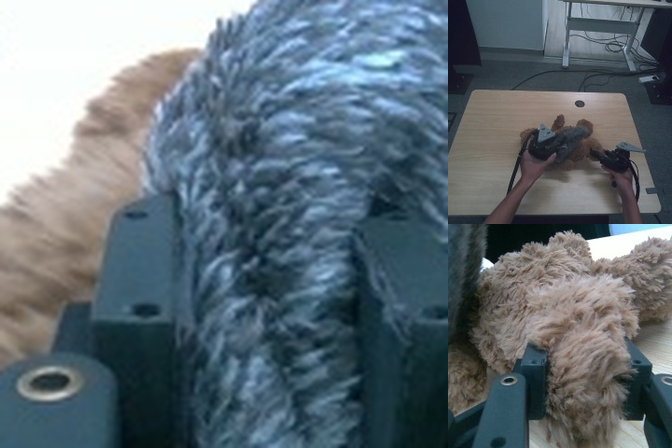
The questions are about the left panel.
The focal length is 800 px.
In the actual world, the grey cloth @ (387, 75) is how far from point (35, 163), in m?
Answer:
0.274 meters or so.
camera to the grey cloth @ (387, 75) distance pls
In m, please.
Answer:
Roughly 0.107 meters.
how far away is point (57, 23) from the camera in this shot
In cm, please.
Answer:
Depth: 45.1 centimeters.
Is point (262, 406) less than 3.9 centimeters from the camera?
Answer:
No
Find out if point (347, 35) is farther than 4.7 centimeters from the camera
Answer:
Yes
